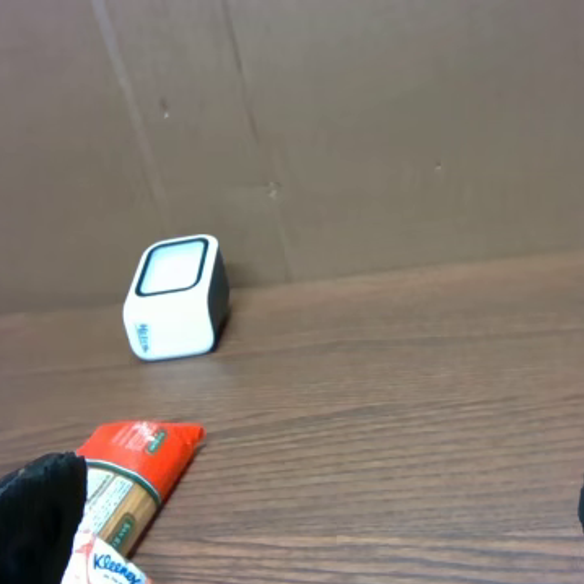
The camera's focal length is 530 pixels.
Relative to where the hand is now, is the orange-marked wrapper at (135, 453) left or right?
left
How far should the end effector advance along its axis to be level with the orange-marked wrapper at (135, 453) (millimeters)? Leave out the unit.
206
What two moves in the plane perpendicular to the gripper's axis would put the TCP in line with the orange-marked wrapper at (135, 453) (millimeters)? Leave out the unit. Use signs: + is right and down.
[-135, 177]
